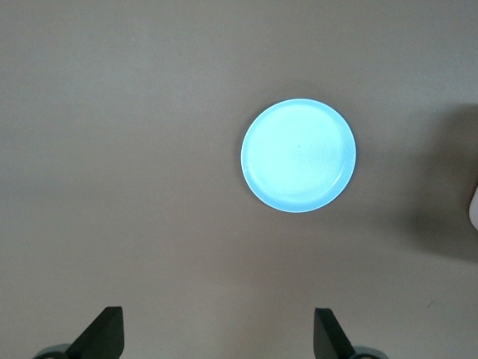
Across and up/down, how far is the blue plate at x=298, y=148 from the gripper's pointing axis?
right: 4.3 inches; up: 4.8 inches
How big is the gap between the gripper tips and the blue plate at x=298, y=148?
16.4 inches
